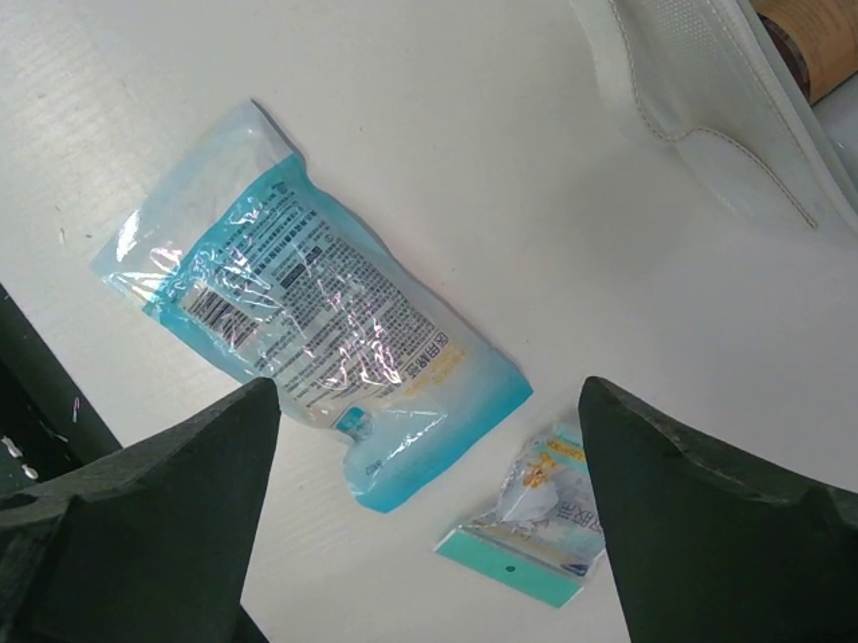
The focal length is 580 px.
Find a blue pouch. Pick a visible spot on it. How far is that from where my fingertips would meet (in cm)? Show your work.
Where the fingertips would meet: pixel (428, 388), depth ≈ 14.9 cm
Blue pouch: pixel (304, 322), depth ≈ 23.7 cm
Forward = object depth - fingertip depth = 23.7 - 14.9 = 8.8 cm
Right of the fingertips ≈ -5.2 cm
Down from the fingertips ≈ -1.7 cm
Straight-line distance = √(forward² + right² + down²) = √(8.8² + (-5.2)² + (-1.7)²) = 10.4 cm
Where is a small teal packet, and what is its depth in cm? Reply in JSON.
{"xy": [532, 516], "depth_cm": 26.4}
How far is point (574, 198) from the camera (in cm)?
24.4
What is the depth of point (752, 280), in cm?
25.8
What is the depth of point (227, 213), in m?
0.226
